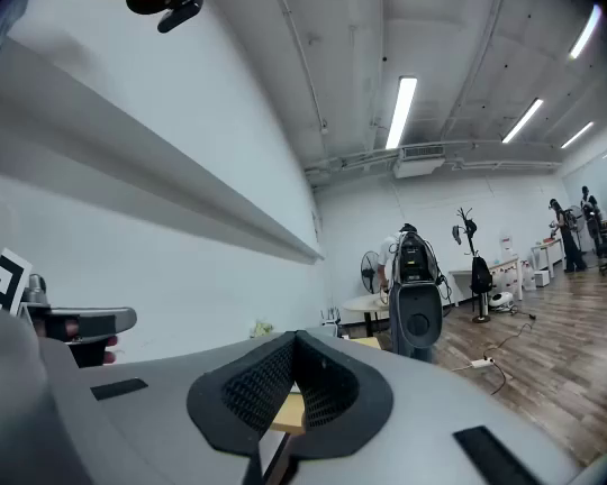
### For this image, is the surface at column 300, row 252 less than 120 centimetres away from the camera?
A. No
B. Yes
A

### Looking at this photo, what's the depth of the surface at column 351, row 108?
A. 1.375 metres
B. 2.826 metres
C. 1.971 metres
C

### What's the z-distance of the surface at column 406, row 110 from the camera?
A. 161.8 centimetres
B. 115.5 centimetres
A

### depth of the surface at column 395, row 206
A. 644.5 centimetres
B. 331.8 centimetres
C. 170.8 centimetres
B

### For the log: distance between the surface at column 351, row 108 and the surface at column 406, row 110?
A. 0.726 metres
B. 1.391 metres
A

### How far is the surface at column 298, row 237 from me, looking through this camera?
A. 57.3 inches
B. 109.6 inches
A

